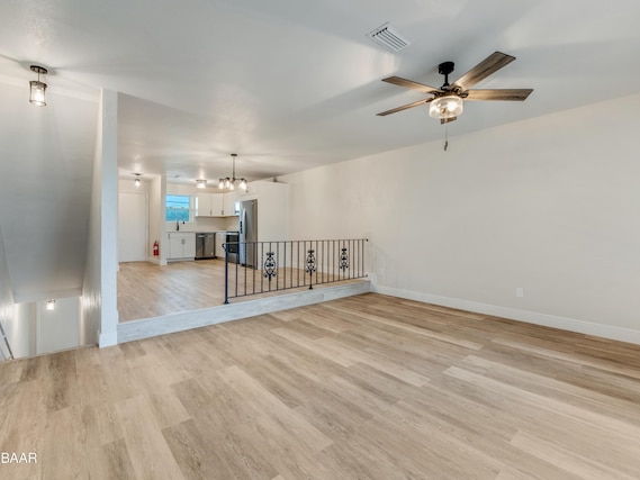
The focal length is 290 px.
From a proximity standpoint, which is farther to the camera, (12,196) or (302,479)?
(12,196)

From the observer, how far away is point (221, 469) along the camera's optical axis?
1447 millimetres

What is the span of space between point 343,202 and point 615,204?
3.98m

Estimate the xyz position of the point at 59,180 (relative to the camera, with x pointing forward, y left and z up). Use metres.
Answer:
(3.81, 3.60, 0.82)

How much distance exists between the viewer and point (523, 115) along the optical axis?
12.3 feet

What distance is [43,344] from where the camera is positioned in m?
6.72

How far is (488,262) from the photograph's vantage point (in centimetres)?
429

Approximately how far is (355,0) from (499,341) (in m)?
3.49

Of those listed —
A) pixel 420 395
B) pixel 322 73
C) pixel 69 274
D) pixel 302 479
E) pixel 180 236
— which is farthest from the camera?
pixel 180 236

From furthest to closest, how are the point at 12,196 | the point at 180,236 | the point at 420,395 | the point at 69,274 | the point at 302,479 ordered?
the point at 180,236 > the point at 69,274 > the point at 12,196 > the point at 420,395 > the point at 302,479

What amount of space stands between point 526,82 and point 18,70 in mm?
4745

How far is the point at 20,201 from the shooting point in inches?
149

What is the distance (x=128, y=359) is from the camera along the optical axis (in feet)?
8.59

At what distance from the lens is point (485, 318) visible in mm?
4108

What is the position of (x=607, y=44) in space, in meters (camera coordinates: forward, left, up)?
(2.34, -2.19, 1.50)

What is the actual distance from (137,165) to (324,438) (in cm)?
661

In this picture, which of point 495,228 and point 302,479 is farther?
point 495,228

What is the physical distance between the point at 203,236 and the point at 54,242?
4.36m

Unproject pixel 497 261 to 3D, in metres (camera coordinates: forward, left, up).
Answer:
(4.21, -2.48, -0.30)

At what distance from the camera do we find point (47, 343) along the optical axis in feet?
22.3

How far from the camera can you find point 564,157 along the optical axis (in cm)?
371

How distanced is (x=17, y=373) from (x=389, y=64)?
4.08 meters

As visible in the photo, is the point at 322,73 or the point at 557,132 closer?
the point at 322,73
